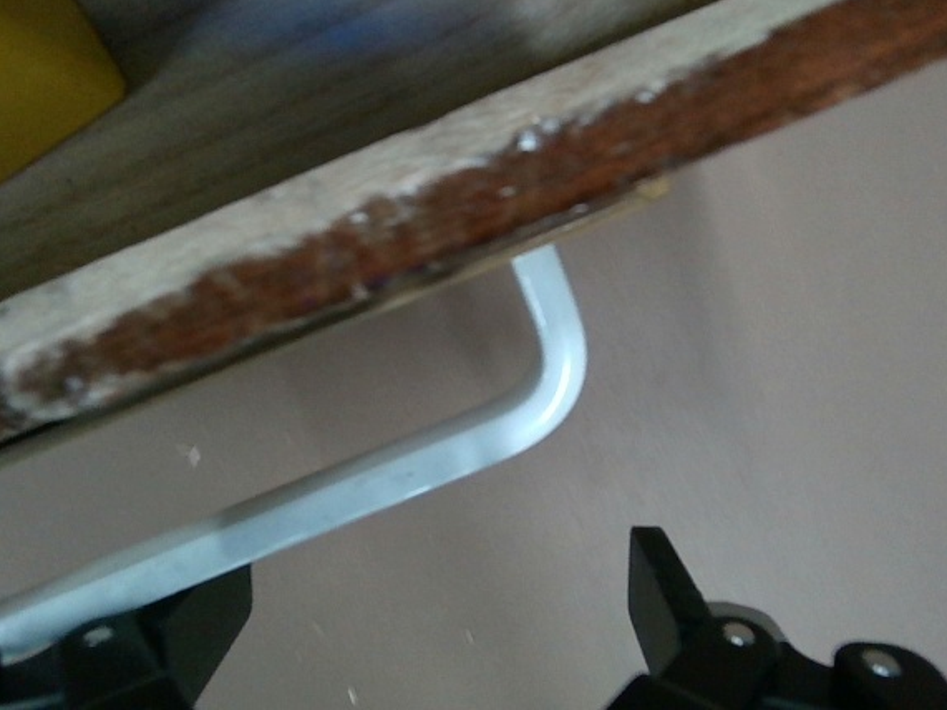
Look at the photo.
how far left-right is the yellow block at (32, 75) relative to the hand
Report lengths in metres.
left 0.106m
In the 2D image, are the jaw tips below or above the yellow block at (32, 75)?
below
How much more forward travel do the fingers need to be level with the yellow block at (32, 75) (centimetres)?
1.1cm
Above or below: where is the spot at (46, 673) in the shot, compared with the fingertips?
below
